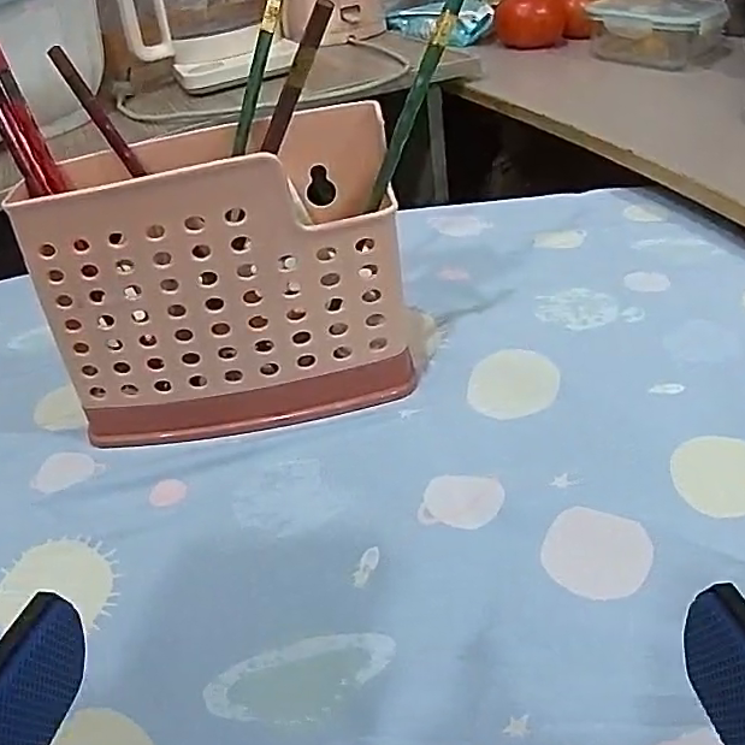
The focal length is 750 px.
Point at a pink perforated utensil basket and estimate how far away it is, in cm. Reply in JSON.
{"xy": [211, 297], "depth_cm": 35.5}
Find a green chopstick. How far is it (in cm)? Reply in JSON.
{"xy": [264, 36], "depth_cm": 34.2}
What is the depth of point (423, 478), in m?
0.35
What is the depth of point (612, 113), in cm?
65.0
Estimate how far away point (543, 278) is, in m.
0.48
